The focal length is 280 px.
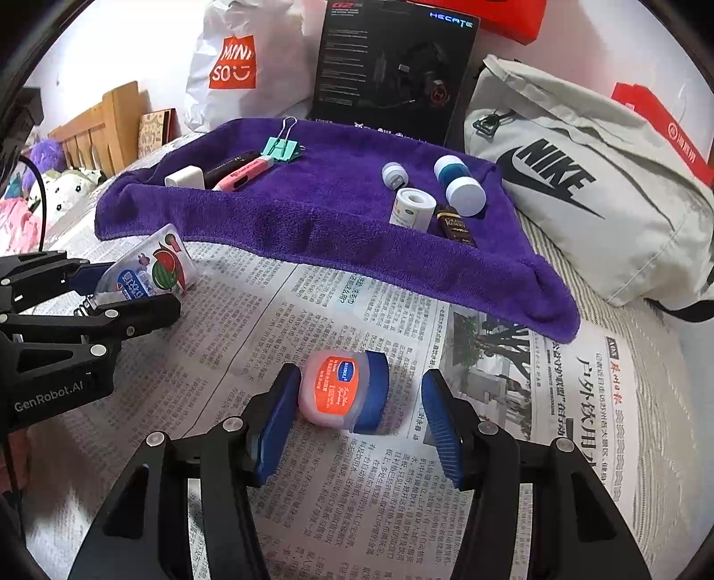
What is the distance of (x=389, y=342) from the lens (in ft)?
0.47

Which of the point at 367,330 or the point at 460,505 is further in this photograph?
the point at 367,330

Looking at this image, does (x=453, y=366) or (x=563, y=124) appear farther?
(x=563, y=124)

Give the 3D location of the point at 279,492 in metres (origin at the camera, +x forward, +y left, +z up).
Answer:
(0.086, 0.033, -0.075)

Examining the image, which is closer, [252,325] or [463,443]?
[463,443]

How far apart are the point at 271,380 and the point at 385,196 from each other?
0.18 metres

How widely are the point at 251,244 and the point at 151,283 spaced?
0.07 metres

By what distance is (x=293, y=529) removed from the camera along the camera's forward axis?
7.6 cm

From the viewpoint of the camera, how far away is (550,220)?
23.6 cm

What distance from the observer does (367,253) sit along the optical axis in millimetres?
155

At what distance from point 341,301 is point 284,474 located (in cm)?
9.6

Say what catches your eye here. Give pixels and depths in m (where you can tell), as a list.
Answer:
- dark bar (455, 225): 0.201 m
- wooden headboard (103, 130)
- small pink jar (344, 391): 0.103 m

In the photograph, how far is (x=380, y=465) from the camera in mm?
101

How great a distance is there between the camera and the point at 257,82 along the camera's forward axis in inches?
10.36

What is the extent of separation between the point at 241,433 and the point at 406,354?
0.304 feet

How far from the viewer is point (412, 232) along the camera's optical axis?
144mm

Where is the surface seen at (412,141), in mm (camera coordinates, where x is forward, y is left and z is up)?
(276, -58, 189)

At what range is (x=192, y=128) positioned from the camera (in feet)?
1.11
